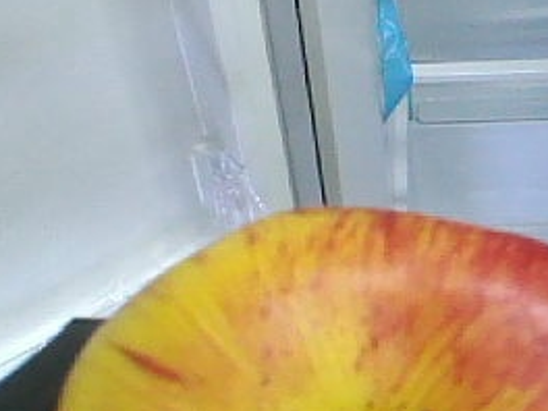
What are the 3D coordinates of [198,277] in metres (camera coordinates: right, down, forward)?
(-0.007, 0.007, 0.097)

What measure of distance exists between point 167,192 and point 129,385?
0.56 m

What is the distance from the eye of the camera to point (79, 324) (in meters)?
0.12

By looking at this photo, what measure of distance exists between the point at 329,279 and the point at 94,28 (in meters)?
0.47

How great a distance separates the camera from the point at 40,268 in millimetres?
627

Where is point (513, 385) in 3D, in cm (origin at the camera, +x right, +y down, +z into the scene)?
(2.0, 1.5, 8.7)

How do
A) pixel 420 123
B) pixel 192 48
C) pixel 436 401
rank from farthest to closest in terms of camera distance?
pixel 420 123, pixel 192 48, pixel 436 401

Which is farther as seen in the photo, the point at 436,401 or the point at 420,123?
the point at 420,123

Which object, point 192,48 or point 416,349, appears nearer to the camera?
point 416,349

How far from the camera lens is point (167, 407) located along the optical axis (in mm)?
89

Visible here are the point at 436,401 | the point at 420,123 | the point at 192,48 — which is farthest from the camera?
the point at 420,123

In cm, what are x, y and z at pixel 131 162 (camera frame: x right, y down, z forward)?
(-8.3, -2.5, 61.5)

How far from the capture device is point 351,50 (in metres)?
0.76

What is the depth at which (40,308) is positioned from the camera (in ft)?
2.09

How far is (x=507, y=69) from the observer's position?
876mm

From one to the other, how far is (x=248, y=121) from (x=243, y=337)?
0.52 metres

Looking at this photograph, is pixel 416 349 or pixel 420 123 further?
pixel 420 123

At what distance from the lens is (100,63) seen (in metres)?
0.56

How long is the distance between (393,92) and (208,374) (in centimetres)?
81.4

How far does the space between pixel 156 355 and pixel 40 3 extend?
451mm

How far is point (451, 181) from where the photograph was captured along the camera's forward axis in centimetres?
127.1

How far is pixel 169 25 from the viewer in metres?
0.56
